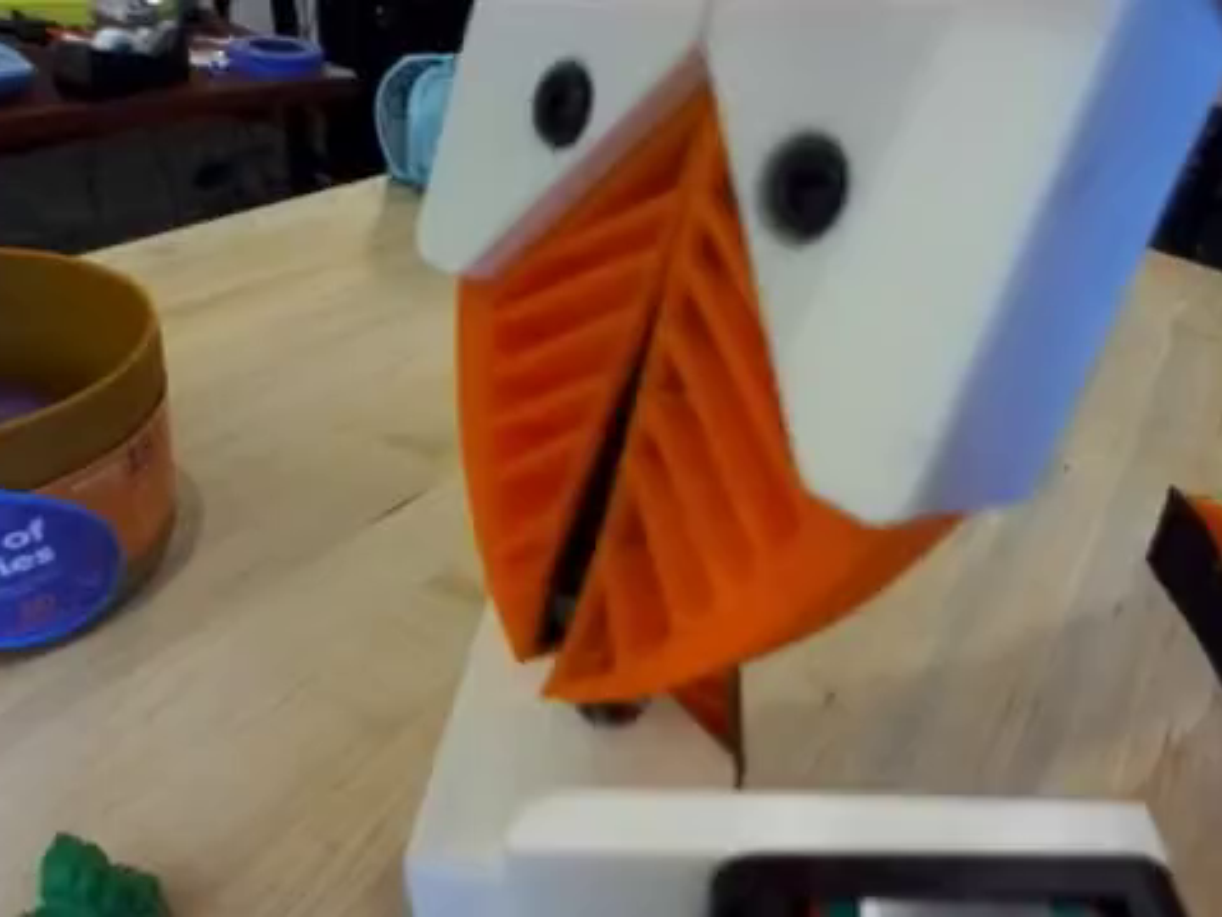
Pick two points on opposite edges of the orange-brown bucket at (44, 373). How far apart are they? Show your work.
Actual span ≈ 15.1 cm
Edges: (49, 255), (49, 640)
Span in pixels = 640 - 255 = 385 px
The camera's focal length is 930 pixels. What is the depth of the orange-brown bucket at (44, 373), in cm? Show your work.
Distance = focal length × actual span / span in pixels = 930 × 15.1 / 385 = 36.5 cm
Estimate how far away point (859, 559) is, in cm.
11.2
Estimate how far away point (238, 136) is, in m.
2.844
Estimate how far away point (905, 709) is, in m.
0.375
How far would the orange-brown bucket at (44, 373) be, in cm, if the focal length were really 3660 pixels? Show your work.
Distance = focal length × actual span / span in pixels = 3660 × 15.1 / 385 = 143.5 cm
